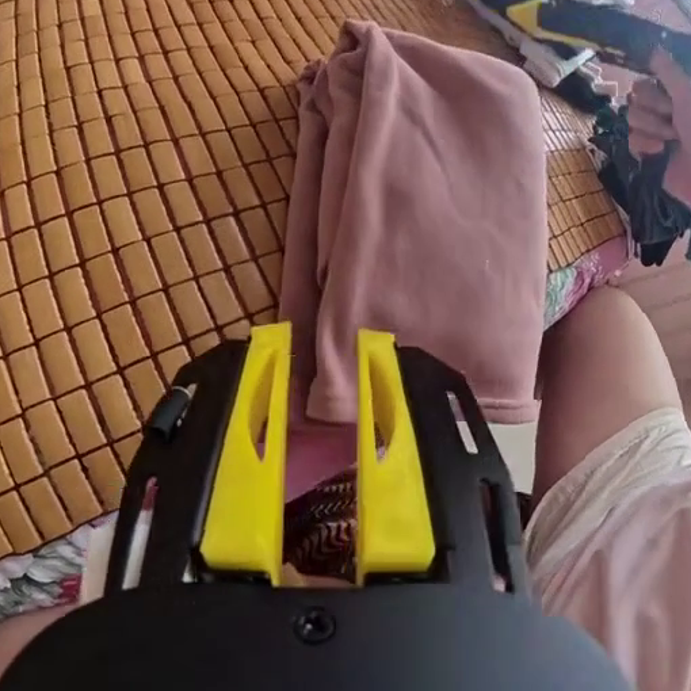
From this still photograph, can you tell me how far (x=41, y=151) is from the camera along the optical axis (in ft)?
0.798

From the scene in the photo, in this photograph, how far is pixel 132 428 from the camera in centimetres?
25.2

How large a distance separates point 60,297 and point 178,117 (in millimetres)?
205

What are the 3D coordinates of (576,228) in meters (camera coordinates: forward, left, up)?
(0.557, -0.391, 0.192)

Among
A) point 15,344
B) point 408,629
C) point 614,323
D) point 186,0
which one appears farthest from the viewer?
point 614,323

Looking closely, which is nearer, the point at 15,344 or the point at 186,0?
the point at 15,344

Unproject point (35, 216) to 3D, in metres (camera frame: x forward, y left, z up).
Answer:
(0.238, 0.254, 0.104)

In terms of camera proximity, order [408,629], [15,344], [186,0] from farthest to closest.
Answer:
[186,0], [15,344], [408,629]

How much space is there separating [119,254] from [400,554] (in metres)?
0.300

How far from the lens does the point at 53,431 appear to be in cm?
22.5

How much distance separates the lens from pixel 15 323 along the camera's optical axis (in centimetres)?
22.3

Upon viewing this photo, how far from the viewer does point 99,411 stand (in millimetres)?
244

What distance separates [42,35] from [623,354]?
861 mm

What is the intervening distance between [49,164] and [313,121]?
0.258m

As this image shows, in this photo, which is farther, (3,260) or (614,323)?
(614,323)

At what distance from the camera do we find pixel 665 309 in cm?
147.2

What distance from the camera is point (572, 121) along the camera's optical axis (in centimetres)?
66.2

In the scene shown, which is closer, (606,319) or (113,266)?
(113,266)

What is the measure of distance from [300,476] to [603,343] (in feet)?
1.604

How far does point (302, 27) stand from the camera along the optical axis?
0.401 meters

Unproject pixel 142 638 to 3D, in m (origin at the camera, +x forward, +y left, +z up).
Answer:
(0.043, 0.030, -0.045)

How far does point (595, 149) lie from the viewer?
63.8 centimetres

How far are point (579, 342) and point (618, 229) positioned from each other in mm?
303
